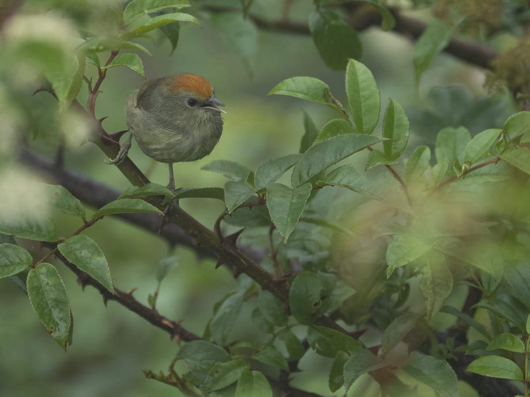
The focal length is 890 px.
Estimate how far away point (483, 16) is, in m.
0.465
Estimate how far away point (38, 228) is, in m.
0.337
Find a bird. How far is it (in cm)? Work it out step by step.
Position in the image: (174, 120)
Endpoints: (107, 161), (215, 98)
Size in pixels = √((215 − 107)² + (161 − 98)²) = 125 px
True size ≈ 6.8 cm
Distance = focal length × true size / size in pixels = 890 × 6.8 / 125 = 48.4 cm
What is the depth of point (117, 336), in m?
0.644
